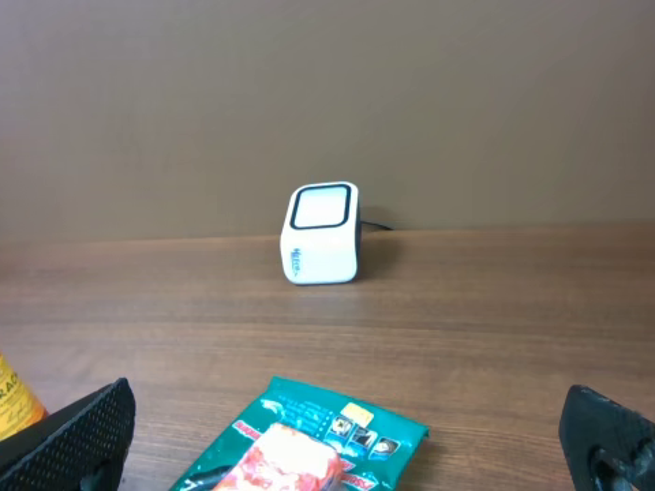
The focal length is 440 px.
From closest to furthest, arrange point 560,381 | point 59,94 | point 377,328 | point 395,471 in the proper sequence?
1. point 395,471
2. point 560,381
3. point 377,328
4. point 59,94

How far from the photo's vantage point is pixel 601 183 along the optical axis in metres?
0.539

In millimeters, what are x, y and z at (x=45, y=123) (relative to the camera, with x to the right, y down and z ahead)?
(-445, -193, 715)

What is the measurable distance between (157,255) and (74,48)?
0.318 metres

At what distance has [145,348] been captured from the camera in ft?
1.531

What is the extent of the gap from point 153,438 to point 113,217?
51.4 cm

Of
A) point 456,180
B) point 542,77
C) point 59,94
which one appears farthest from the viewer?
point 59,94

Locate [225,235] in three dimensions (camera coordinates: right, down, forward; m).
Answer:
(-0.163, -0.016, 0.724)

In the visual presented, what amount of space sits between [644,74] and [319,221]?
1.321 feet

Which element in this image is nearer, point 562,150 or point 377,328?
point 377,328

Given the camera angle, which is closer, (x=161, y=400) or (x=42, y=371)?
(x=161, y=400)

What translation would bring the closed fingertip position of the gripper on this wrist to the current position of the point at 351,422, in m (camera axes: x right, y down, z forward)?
(0.013, 0.088, 0.212)

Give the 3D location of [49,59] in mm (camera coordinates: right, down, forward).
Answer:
(-406, -273, 662)

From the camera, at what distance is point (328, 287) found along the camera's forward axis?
520mm

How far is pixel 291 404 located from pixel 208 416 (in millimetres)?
77

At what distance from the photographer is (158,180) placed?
2.322 feet

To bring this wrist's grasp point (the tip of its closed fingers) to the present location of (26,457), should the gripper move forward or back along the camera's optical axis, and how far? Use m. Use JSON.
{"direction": "back", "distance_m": 0.028}

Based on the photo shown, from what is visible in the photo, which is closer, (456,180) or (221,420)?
(221,420)

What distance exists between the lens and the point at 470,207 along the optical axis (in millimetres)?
597

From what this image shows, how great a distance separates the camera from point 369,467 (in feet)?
0.891

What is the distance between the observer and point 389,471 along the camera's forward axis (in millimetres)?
267

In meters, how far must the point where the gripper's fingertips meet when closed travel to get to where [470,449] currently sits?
0.239

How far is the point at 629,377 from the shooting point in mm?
323

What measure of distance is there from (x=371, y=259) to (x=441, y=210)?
13.0 cm

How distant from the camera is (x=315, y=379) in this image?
380mm

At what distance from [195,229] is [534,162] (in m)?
0.518

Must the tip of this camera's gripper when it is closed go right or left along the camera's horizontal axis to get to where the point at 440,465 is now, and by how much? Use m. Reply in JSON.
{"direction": "right", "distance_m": 0.069}
